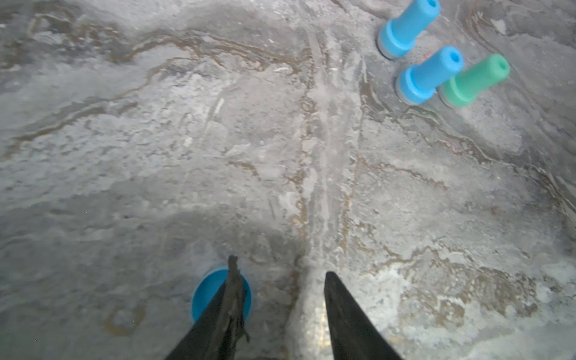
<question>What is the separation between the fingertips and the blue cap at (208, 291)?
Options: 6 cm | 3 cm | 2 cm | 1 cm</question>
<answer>3 cm</answer>
